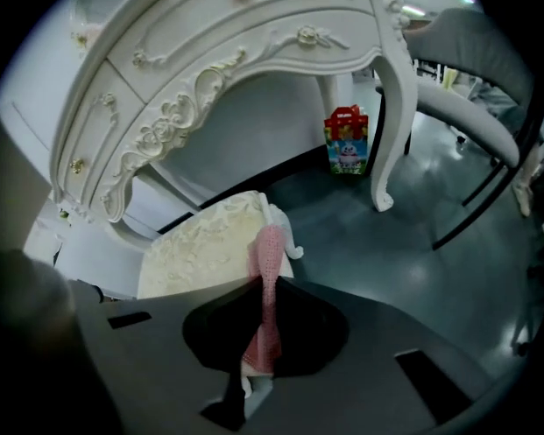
Seen from the camera, of the spot at pixel [348, 162] and the spot at pixel [374, 142] the further one is the spot at pixel [348, 162].
Seen from the camera, of the spot at pixel [262, 213] and the spot at pixel [267, 284] the further one is the spot at pixel [262, 213].
The picture puts the spot at pixel [369, 178] at a depth of 0.567 metres.
